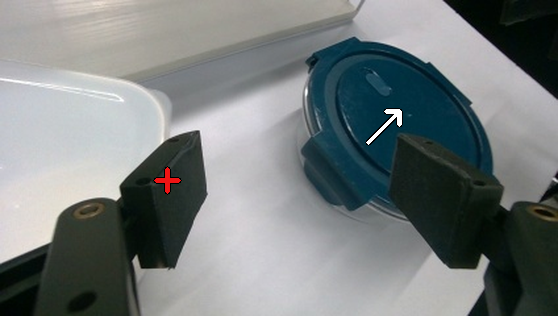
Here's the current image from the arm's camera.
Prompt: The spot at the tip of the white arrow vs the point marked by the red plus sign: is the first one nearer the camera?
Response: no

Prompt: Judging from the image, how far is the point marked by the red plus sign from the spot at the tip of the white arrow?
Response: Estimated: 17.3 cm.

